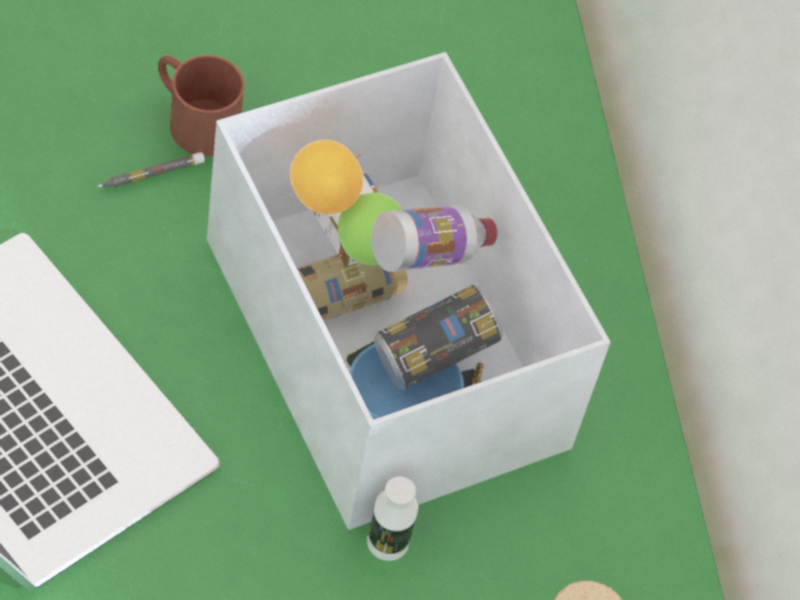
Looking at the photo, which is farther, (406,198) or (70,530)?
(406,198)

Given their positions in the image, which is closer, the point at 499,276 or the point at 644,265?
the point at 499,276

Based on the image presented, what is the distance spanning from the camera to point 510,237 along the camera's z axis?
2524 mm

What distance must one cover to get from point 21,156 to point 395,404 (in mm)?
516

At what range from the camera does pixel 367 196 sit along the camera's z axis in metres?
2.503

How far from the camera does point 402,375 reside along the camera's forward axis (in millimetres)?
2486

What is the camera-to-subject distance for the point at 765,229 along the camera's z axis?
2379 mm

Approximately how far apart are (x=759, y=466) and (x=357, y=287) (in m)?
0.463

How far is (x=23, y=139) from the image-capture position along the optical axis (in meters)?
2.693

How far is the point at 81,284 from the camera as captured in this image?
260.1 cm

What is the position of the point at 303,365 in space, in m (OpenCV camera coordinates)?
(-0.097, 0.066, 2.447)

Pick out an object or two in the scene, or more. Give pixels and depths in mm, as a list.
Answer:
- mug (201, 99): 2744 mm
- marker (154, 170): 2678 mm

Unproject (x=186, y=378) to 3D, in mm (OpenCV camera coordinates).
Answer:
(-225, 83, 2555)

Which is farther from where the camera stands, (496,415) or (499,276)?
(499,276)

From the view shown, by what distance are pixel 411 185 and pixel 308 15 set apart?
263mm

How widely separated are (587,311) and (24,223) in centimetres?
64.8

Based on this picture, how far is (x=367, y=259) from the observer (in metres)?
2.501

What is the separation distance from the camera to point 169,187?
2681 mm
